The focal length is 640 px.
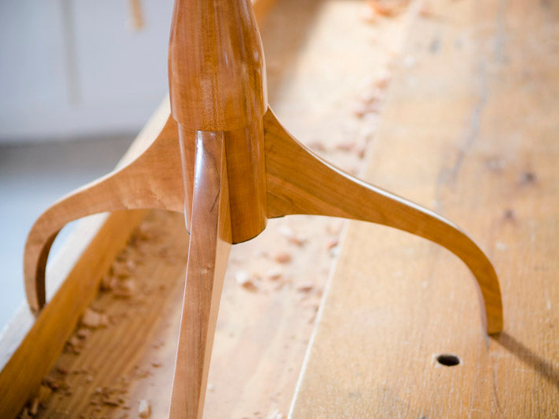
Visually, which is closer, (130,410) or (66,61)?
(130,410)

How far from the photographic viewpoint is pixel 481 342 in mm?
812

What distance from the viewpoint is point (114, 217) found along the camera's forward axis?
3.44 ft

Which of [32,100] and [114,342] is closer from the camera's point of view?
[114,342]

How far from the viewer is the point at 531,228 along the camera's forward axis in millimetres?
974

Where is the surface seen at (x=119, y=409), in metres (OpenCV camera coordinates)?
(-0.20, 0.25, 0.81)

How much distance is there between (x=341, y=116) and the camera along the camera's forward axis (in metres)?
1.45

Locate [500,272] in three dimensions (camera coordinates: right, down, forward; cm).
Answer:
(31, 9, 90)

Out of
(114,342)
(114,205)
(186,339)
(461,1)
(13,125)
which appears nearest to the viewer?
(186,339)

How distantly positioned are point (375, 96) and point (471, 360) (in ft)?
2.80

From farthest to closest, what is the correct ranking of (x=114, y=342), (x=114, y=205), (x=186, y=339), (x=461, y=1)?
(x=461, y=1) → (x=114, y=342) → (x=114, y=205) → (x=186, y=339)

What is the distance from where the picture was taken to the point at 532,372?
2.52ft

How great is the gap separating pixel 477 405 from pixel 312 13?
55.8 inches

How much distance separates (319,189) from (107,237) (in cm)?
45

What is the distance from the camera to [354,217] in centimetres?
73

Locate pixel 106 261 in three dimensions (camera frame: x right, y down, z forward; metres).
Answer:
(-0.28, 0.08, 1.03)

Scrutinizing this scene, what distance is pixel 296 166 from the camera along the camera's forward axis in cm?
70

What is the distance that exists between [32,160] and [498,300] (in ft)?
5.72

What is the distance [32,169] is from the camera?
2.06m

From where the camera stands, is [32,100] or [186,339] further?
[32,100]

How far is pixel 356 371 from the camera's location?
0.77 m

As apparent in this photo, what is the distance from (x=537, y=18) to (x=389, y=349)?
1.14 m

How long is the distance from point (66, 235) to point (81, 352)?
86cm
